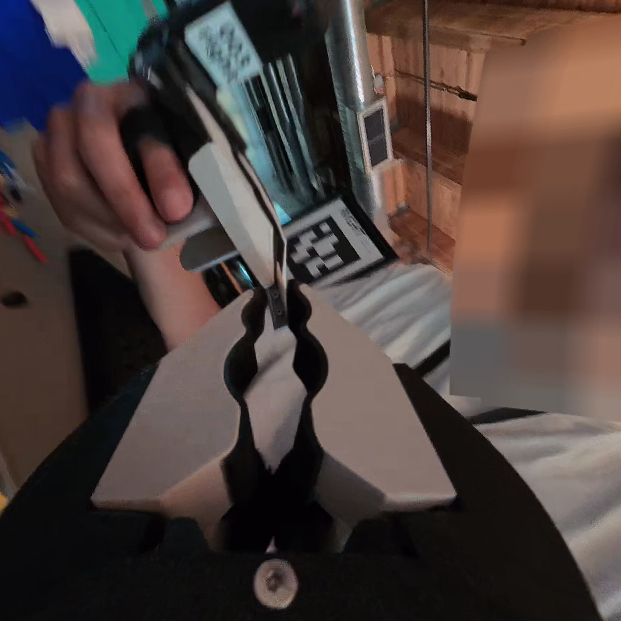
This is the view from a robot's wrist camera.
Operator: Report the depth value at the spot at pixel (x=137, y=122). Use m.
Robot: around 0.165 metres
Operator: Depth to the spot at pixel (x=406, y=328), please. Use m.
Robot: around 0.439 metres
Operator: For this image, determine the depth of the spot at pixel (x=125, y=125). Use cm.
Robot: around 16.8 centimetres
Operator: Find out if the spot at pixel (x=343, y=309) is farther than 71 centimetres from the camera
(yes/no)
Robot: no
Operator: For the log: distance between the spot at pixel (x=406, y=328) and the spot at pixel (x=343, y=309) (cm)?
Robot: around 8.5 centimetres
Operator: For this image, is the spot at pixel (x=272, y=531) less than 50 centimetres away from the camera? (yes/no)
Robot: yes
